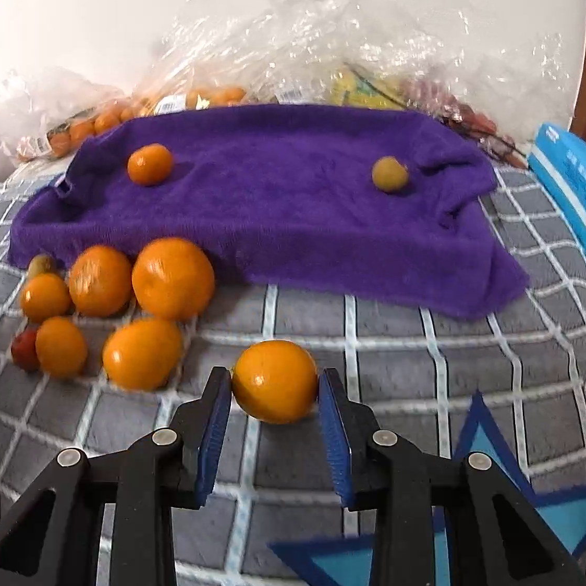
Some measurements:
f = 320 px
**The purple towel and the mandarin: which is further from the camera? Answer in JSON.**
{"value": "purple towel"}

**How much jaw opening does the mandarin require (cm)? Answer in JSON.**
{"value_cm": 3.0}

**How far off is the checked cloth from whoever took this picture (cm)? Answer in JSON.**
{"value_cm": 14.6}

